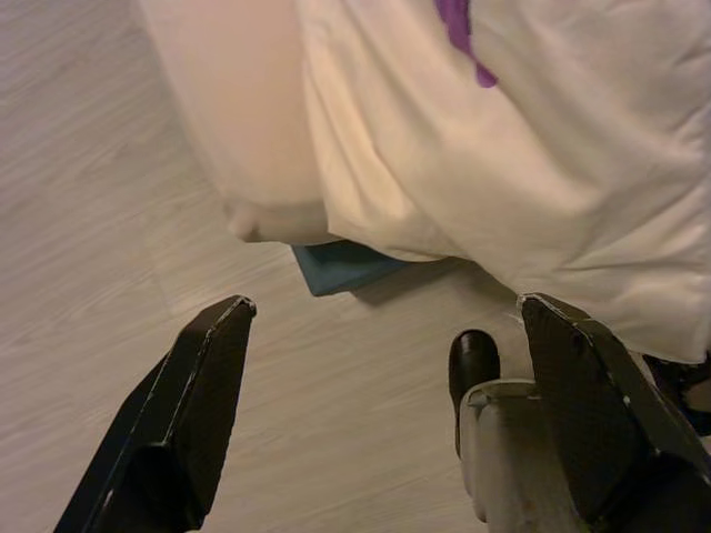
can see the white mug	no
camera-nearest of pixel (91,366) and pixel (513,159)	pixel (513,159)
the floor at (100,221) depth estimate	84.5 centimetres
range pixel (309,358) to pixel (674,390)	50.3 centimetres
